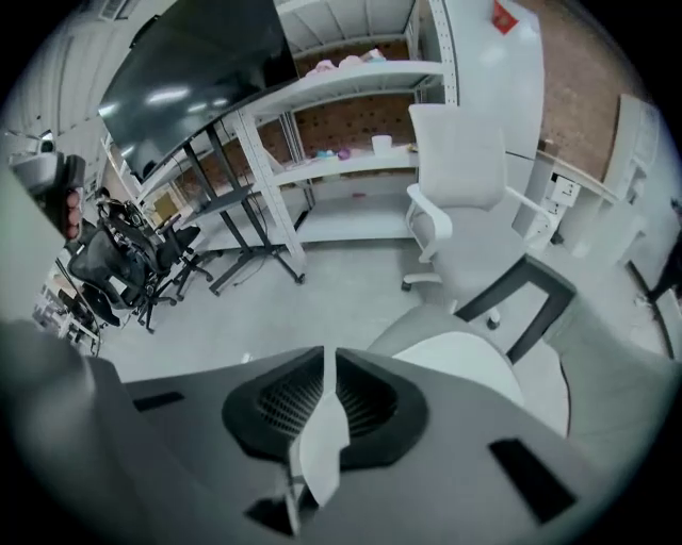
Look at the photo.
- How far into the scene is the spot at (402, 135), counting from the camera?
- That's 98.2 cm.
- Range to the spot at (246, 269)?
- I'd say 132.4 cm.
- Need the farther of the spot at (404, 220) and the spot at (428, 147) from the camera.
- The more distant is the spot at (404, 220).
- Length of the straight line joining the spot at (404, 220) and the spot at (344, 204)?
- It comes to 55.6 cm.
